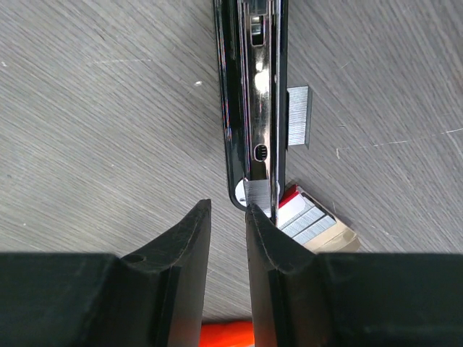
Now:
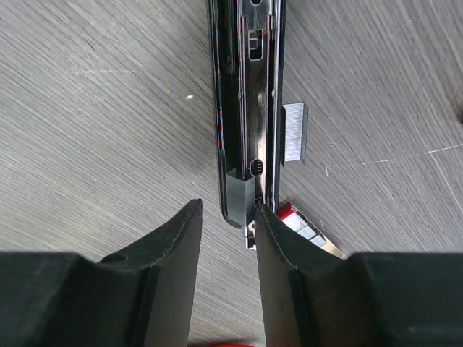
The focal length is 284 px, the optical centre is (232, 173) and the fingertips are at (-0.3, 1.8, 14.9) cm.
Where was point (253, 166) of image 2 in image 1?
[258, 151]
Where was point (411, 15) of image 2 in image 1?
out of view
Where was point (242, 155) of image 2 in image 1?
[246, 140]
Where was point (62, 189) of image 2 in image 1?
[83, 175]
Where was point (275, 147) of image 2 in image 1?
[279, 131]
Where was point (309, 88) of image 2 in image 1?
[318, 70]
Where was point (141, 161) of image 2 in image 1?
[154, 147]
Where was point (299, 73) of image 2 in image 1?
[307, 55]
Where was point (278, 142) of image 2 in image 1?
[282, 127]
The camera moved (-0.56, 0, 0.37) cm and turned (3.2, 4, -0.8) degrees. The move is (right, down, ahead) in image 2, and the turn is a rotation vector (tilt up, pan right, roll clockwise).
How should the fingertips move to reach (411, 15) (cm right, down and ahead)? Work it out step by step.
Match in image 1: out of view, so can't triangulate
Depth by eye ≈ 13.4 cm
Right of the camera ≈ 8.6 cm
Down from the camera ≈ -7.5 cm
From the fingertips = (right, down, depth) - fingertips = (8.6, -7.5, 13.4) - (-0.3, 1.8, 14.9) = (8.9, -9.3, -1.5) cm
Between the fingers? no
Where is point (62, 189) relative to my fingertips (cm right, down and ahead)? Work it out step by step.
Match in image 1: (83, 175)
Lens distortion: small
With the camera's turn undone = (83, 175) rotated by (-3.2, -4, 0.8) degrees = (56, 189)
Parallax in x = 56 - 62 = -6 px, too small to triangulate
Depth by eye ≈ 16.2 cm
Right of the camera = (x - centre x) · depth / focal length = (62 - 232) · 16.2 / 284 = -9.7 cm
Down from the camera = (y - centre y) · depth / focal length = (189 - 173) · 16.2 / 284 = 0.9 cm
From the fingertips = (right, down, depth) - fingertips = (-9.7, 0.9, 16.2) - (-0.3, 1.8, 14.9) = (-9.4, -0.9, 1.3) cm
Between the fingers? no
